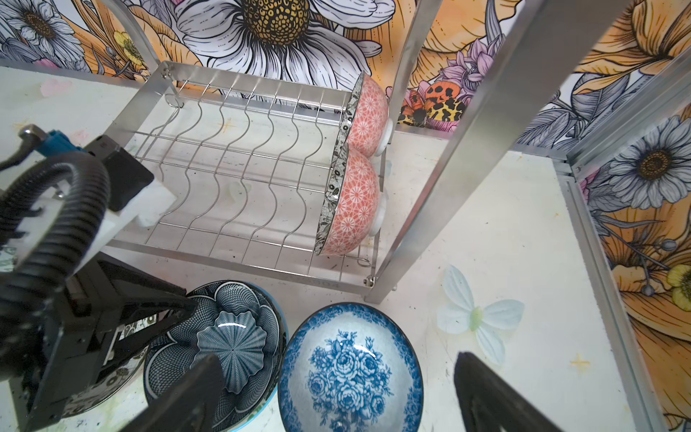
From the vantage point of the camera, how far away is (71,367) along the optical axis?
129mm

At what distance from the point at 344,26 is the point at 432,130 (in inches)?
9.06

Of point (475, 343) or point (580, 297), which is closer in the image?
point (475, 343)

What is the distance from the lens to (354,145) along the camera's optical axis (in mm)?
284

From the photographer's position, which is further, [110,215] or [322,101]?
[322,101]

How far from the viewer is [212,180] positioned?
1.221ft

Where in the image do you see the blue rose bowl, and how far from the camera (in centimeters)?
[348,373], 24.3 centimeters

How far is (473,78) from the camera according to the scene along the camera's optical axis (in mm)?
389

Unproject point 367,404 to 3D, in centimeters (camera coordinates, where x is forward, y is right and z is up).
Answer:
(22.8, 2.7, -15.4)

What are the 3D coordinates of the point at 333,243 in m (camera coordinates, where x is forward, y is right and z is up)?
(0.228, -0.005, -0.013)

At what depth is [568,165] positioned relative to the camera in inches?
17.78

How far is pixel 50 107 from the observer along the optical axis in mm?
422

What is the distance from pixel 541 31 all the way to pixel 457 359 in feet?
0.331

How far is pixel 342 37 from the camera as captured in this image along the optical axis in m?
0.367

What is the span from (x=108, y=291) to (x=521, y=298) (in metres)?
0.424

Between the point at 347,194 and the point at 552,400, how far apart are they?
1.037 ft

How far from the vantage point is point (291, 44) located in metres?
0.388

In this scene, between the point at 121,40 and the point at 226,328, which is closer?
the point at 226,328
